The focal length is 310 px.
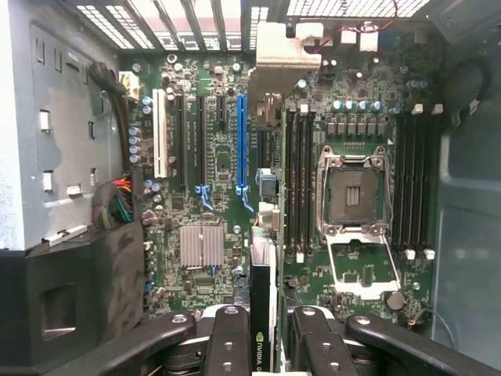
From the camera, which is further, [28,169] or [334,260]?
[334,260]

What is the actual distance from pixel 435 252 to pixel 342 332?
284 millimetres

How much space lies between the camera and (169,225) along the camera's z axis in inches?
12.59

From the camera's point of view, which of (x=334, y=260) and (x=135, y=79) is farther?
(x=334, y=260)

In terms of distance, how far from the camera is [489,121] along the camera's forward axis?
25.8 centimetres

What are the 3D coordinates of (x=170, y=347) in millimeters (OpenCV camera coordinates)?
(-24, 47, 91)

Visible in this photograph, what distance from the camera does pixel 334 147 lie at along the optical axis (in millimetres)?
317

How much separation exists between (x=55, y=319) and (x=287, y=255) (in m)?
0.20

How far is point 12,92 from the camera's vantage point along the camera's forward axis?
168 mm

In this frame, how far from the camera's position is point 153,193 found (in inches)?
12.43

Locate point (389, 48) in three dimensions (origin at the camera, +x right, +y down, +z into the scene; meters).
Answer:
(0.140, -0.144, 0.307)

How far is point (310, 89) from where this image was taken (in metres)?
0.31

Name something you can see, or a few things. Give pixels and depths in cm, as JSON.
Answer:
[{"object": "gpu", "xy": [262, 313], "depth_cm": 12.4}, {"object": "motherboard", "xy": [352, 101], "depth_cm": 30.8}]

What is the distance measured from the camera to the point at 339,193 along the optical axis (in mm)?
320

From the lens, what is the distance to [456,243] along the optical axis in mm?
296

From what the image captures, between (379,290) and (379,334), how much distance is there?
213 mm

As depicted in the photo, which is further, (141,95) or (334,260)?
(334,260)

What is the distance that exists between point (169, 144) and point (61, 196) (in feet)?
0.40
